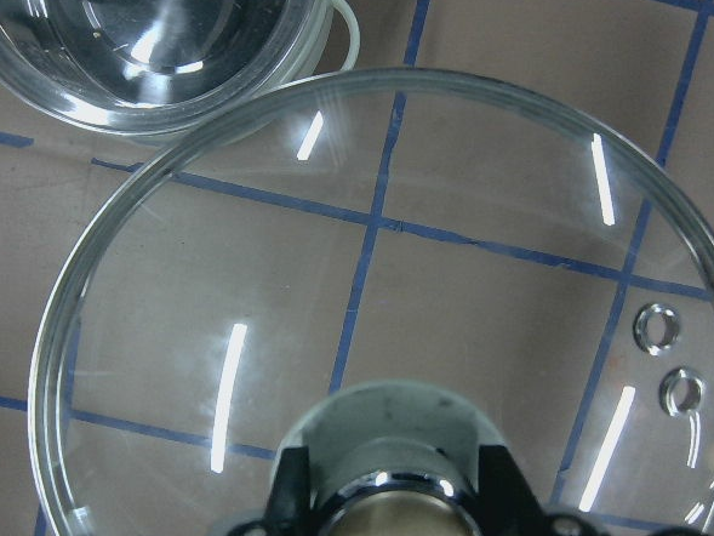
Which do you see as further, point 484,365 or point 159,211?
point 484,365

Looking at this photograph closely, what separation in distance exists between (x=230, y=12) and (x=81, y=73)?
0.118 metres

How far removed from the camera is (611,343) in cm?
51.3

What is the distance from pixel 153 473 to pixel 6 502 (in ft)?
0.634

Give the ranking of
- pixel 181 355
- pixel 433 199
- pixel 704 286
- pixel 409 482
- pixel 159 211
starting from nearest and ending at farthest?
pixel 409 482 → pixel 704 286 → pixel 159 211 → pixel 181 355 → pixel 433 199

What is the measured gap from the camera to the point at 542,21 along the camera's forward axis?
47.2cm

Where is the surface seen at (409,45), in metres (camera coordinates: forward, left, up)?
(0.474, -0.044, 0.188)

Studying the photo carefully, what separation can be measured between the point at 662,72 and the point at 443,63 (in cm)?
19.0

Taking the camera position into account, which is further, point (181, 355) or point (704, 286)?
point (181, 355)

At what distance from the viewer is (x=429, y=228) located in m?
0.497

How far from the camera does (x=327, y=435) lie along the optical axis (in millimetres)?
150

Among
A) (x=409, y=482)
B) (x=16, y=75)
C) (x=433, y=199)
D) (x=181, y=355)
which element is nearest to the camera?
(x=409, y=482)

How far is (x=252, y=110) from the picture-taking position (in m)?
0.182

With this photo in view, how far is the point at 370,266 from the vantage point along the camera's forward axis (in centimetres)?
49.7

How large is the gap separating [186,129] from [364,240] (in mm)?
189

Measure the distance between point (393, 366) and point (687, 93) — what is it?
1.152 ft

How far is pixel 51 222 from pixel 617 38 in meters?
0.514

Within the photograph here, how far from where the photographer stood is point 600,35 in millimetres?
475

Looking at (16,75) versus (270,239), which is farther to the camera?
(270,239)

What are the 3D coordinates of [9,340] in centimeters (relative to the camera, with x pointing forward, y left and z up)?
(50.7, 31.6, -6.6)

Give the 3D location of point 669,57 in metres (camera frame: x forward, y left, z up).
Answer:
(0.479, -0.268, 0.180)

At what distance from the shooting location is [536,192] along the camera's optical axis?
47.5cm

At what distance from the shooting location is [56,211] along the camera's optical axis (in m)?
0.489
